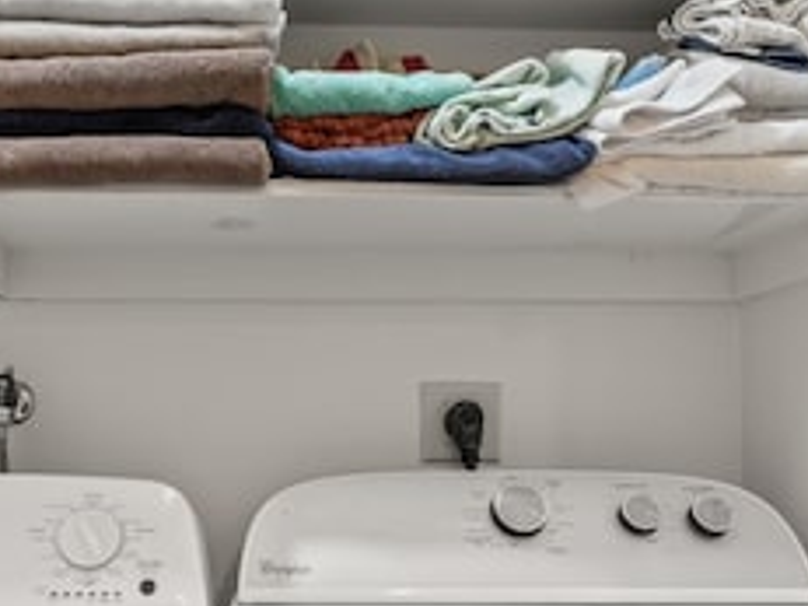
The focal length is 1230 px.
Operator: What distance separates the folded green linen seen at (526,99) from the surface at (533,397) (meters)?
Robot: 0.49 m
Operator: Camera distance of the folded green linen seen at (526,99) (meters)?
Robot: 1.39 m
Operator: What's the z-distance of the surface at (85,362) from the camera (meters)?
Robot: 1.74 m
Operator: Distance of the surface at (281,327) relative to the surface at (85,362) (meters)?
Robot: 0.28 m
